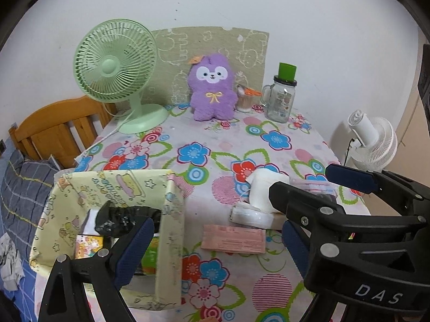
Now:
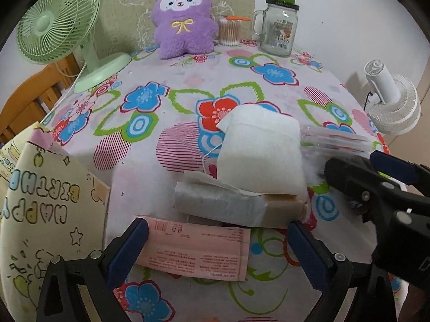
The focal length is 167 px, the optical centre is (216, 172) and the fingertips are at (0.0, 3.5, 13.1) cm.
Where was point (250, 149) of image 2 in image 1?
[265, 193]
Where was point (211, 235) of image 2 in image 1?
[248, 231]
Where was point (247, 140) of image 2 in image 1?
[264, 188]
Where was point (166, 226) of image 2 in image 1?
[226, 228]
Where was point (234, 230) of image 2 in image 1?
[258, 230]
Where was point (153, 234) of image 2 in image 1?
[219, 232]
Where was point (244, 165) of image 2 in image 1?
[262, 200]
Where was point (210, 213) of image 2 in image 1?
[248, 222]
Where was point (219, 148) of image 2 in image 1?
[248, 192]
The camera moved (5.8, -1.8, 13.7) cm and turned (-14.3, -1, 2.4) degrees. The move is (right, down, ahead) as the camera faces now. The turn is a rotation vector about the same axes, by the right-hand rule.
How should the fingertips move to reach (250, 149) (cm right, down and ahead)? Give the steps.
Match in image 1: (265, 193)
Lens distortion: too large to triangulate
Depth ≈ 12.7 cm
Right of the camera = (x - centre x) · depth / focal length = (250 - 216) · 12.7 / 167 = 2.6 cm
Down from the camera = (y - centre y) · depth / focal length = (149 - 172) · 12.7 / 167 = -1.7 cm
From the fingertips = (right, down, depth) - fingertips = (2.6, -1.7, 12.7) - (0.0, 3.5, 13.1) = (2.6, -5.2, -0.4) cm
Between the fingers? no
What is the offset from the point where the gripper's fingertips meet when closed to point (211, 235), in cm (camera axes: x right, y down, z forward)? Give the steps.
Match in image 1: (248, 231)
Lens distortion: too large to triangulate
Depth ≈ 11.2 cm
Right of the camera ≈ -0.4 cm
Down from the camera ≈ 4.5 cm
From the fingertips = (right, down, depth) - fingertips = (-0.4, 4.5, 11.2) - (0.0, 3.5, 13.1) = (-0.4, 1.0, -1.9) cm
Between the fingers? yes
